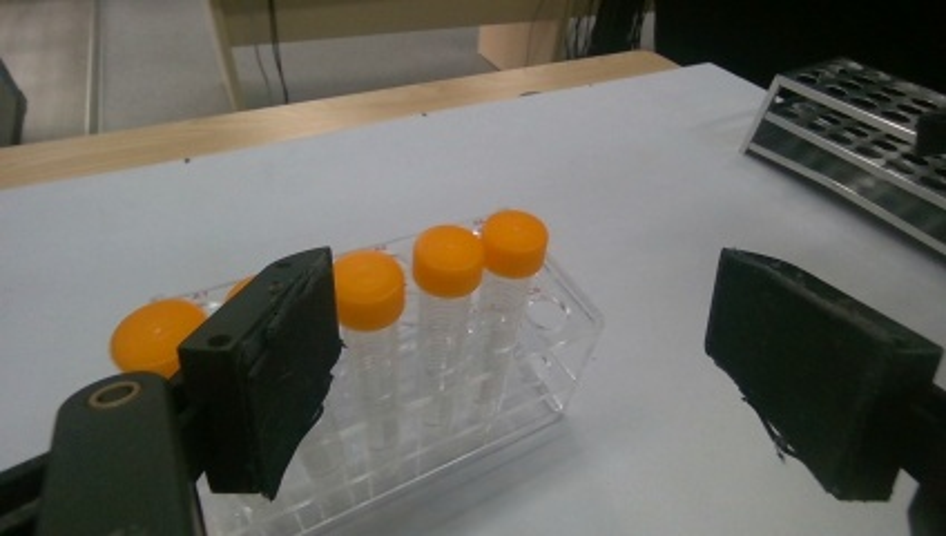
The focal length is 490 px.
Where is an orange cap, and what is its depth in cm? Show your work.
Pixel: (369, 273)
Edge pixels: (370, 251), (370, 329)
Size in the image = 329 - 251 = 78 px
Physical size ≈ 2.2 cm
Depth = focal length × physical size / size in the image = 490 × 2.2 / 78 = 13.8 cm
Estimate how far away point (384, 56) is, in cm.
226.3
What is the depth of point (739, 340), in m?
0.091
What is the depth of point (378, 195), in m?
0.354
